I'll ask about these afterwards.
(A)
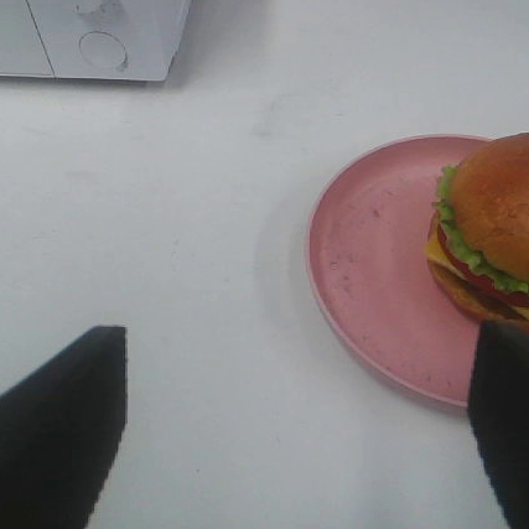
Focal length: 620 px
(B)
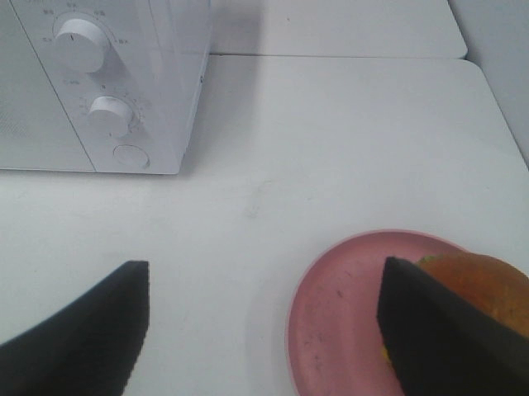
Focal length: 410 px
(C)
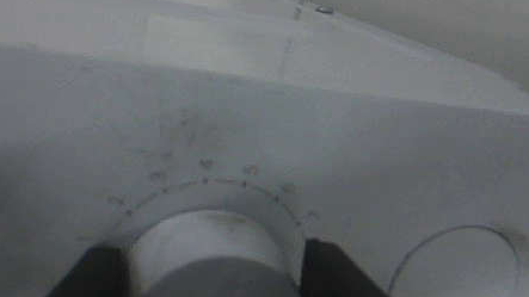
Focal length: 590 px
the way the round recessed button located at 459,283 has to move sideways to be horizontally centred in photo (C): left.
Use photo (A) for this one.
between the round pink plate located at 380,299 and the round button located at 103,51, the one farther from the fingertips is the round button.
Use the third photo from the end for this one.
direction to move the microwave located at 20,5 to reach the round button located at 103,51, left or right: right
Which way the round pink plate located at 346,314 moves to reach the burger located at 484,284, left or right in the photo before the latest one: right.
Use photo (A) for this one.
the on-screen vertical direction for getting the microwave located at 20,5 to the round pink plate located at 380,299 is down
